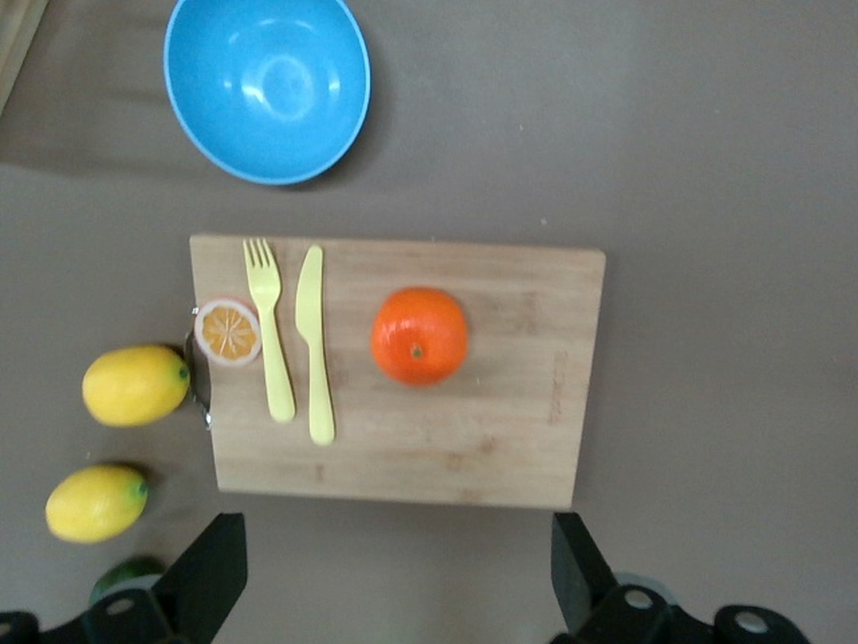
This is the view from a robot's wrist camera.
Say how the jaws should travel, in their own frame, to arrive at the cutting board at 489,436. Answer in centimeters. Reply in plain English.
The hand-frame displacement from the fingertips to the cutting board at 489,436 is 6.0 cm right, 5.9 cm down and 28.9 cm forward.

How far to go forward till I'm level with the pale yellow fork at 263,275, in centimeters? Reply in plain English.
Only counting the approach direction, the pale yellow fork at 263,275 is forward of the fingertip plane by 25.5 cm.

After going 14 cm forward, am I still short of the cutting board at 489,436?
yes

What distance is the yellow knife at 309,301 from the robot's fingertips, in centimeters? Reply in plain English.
The yellow knife at 309,301 is located 28.4 cm from the end effector's fingertips.

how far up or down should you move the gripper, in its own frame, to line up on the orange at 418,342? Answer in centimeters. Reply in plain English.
The up/down offset of the orange at 418,342 from the tool axis, in the end effector's frame, is 3.3 cm up.

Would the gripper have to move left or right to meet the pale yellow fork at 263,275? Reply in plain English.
To bring the tool in line with the pale yellow fork at 263,275, nudge it left.

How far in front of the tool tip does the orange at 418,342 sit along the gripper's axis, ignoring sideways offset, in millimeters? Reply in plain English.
Along the gripper's pointing direction, the orange at 418,342 lies ahead of the fingertips by 211 mm.

